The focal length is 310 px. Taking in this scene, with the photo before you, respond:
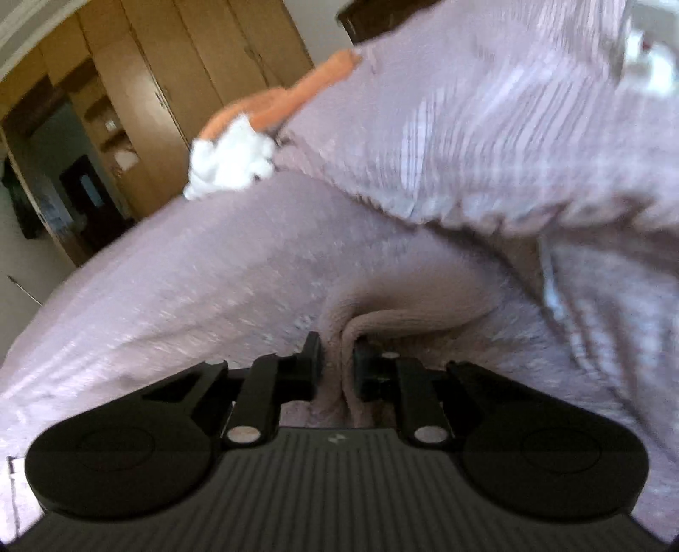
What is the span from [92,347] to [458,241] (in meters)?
0.471

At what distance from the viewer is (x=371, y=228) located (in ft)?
0.991

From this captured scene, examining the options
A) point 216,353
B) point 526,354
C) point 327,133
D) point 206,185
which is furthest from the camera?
point 206,185

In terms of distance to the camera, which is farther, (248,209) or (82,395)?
(248,209)

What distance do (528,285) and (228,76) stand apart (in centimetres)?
268.3

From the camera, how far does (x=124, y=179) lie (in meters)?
2.306

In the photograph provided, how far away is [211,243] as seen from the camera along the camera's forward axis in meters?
0.459

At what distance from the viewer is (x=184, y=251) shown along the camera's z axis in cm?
49.6

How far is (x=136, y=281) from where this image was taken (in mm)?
484

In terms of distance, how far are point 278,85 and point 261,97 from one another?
6.277ft

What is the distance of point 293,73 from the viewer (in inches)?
90.91

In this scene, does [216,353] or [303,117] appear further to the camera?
[303,117]

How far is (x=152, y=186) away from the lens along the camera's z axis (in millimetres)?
2323

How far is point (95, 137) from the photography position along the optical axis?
2229 millimetres

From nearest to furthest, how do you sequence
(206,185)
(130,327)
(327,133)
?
(130,327), (327,133), (206,185)

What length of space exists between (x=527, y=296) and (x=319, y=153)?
0.348 m

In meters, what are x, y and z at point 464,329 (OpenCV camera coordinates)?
(0.065, 0.033, 0.153)

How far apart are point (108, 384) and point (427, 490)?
33.3 centimetres

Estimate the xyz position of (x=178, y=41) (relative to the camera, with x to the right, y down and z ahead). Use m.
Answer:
(-1.281, -1.799, 1.824)

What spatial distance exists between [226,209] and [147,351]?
39.6 centimetres

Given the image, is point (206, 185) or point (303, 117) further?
point (206, 185)

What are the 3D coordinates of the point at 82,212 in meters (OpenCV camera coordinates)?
(-2.858, -0.607, 2.652)

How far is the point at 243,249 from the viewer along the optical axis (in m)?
0.385
